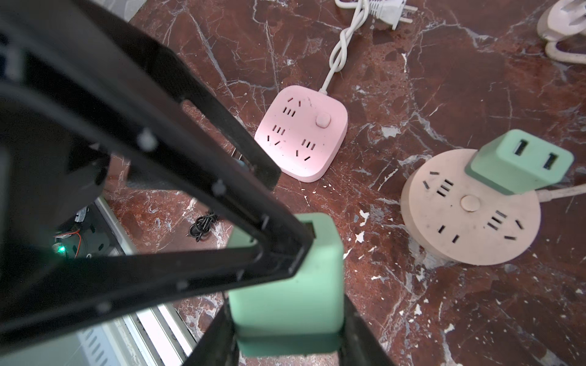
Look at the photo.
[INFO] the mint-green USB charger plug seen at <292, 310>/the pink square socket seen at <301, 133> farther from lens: the pink square socket
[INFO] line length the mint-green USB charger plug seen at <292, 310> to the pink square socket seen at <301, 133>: 0.201 m
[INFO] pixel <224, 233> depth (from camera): 0.274 m
